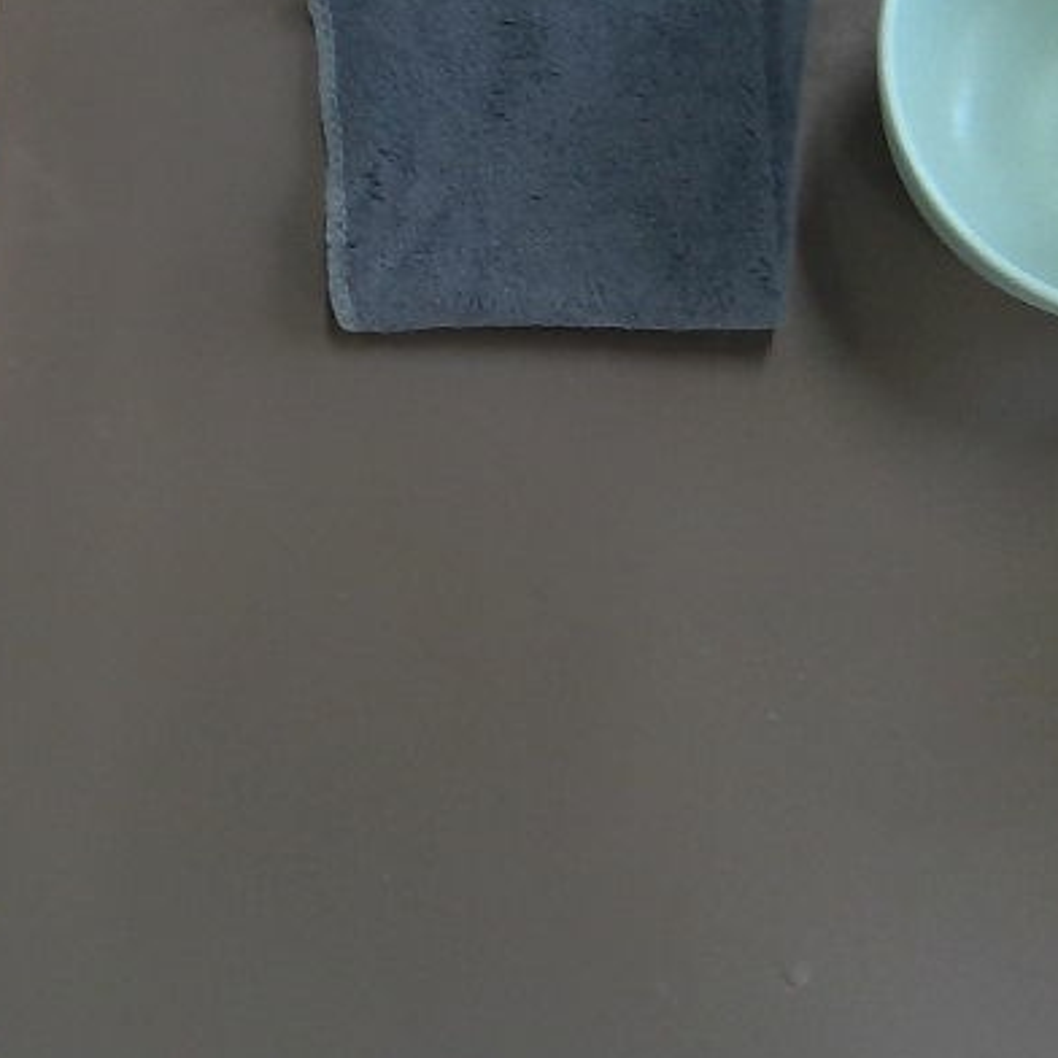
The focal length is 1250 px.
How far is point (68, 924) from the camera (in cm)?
34.0
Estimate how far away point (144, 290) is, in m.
0.354
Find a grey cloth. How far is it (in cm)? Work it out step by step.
Position in the image: (554, 117)
Edges: (319, 103), (794, 103)
Apparent size = 794 - 319 = 475 px
True size: about 13.2 cm
Depth = focal length * true size / apparent size = 1250 * 13.2 / 475 = 34.7 cm
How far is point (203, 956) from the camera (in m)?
0.336
